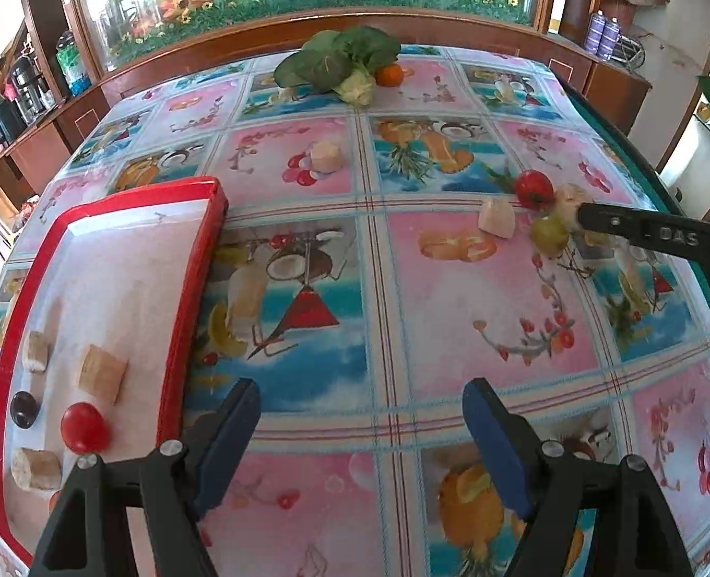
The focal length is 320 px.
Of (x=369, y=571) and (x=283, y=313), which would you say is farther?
(x=283, y=313)

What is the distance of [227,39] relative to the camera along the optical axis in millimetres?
804

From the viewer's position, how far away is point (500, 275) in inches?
7.31

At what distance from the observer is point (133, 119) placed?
347mm

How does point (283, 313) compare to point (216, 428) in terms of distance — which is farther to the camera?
point (283, 313)

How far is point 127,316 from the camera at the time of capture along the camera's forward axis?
0.575ft

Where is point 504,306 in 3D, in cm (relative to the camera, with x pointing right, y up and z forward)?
(8.8, -1.0, 17.5)

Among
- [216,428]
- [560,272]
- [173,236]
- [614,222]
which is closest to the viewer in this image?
[216,428]

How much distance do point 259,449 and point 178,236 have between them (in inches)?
6.34

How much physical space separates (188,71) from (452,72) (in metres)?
1.061

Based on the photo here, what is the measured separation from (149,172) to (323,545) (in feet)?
1.144

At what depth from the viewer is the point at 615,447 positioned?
0.122 metres

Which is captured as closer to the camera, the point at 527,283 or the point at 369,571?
the point at 369,571

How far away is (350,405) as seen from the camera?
0.489 ft

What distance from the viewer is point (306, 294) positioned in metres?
0.183

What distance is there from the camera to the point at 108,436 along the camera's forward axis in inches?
5.16

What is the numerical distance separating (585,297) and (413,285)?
12.1 centimetres

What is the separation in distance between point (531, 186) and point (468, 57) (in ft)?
1.024

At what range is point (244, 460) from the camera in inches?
5.30

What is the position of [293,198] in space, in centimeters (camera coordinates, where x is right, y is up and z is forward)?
(-4.5, 6.6, 22.6)

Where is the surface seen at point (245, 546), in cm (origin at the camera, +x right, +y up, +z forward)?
(-5.3, -12.3, 11.0)

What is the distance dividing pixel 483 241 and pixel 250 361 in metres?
0.162

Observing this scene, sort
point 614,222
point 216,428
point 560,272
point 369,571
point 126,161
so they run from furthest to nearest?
point 126,161 → point 560,272 → point 614,222 → point 369,571 → point 216,428
